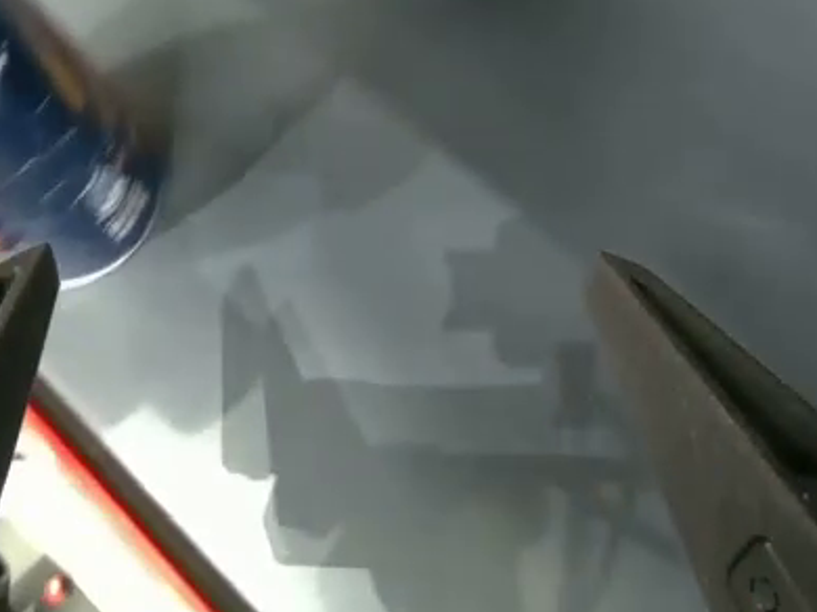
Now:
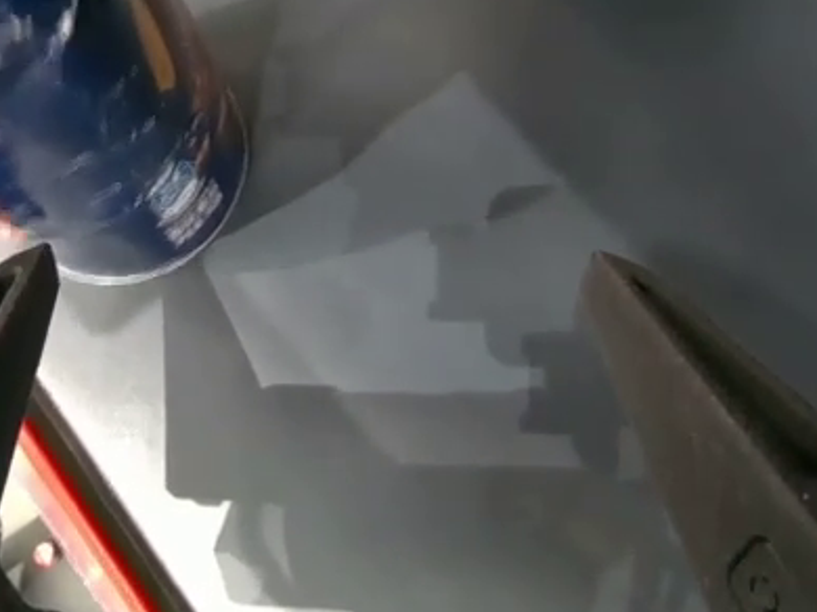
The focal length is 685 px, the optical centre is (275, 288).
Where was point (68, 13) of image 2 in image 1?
[2, 56]
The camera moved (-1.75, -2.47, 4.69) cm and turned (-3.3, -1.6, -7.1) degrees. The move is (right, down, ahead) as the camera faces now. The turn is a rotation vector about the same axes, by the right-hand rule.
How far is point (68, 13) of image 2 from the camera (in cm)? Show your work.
Same point in image 1: (2, 56)
Lens distortion: small
Without the rotation = (2, 56) rotated by (3.3, 1.6, 7.1) degrees = (51, -18)
Parallax in y = -18 − 13 = -31 px
Pixels from centre = -18 − 288 = -306 px
Depth = (focal length × move down − pixels from centre × move ahead) ÷ parallax = (685 × (-2.47) − (-306) × 4.69) ÷ (-31) = (-1691.95 − (-1435.14)) ÷ (-31) = -256.81 ÷ (-31) = 8.3 cm
